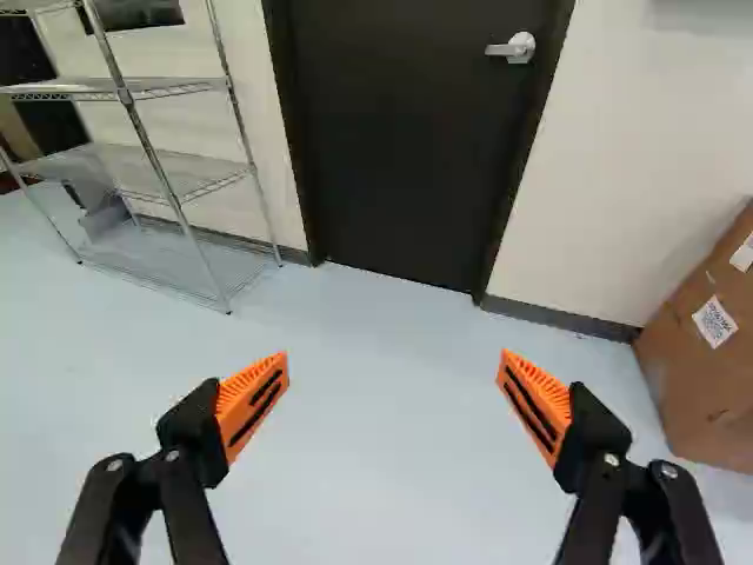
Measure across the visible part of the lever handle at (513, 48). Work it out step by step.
True size ≈ 13.9 cm
Edge pixels: (486, 48), (534, 48)
Size in the image = 534 - 486 = 48 px
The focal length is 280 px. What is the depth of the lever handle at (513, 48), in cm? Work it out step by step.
Distance from the camera = focal length * true size / size in the image = 280 * 13.9 / 48 = 81.1 cm
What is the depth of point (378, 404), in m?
1.003
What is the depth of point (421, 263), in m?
1.431
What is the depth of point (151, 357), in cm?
113.8
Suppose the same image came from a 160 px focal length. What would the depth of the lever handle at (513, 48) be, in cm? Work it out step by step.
Distance from the camera = focal length * true size / size in the image = 160 * 13.9 / 48 = 46.3 cm
